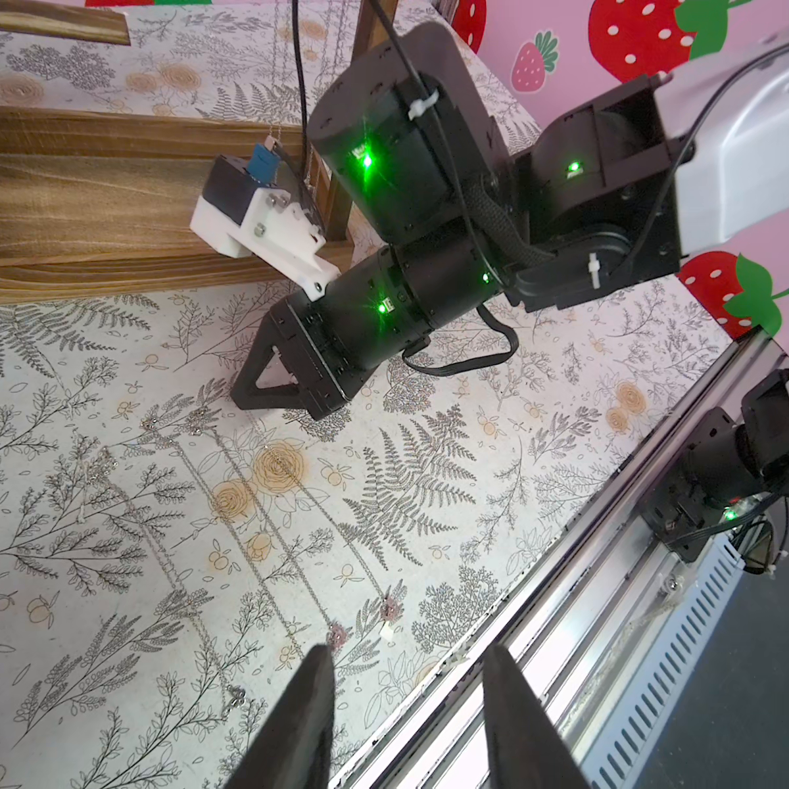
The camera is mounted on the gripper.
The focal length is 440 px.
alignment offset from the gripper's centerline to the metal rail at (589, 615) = 6 inches right and 9 inches down
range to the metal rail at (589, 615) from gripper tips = 13 inches
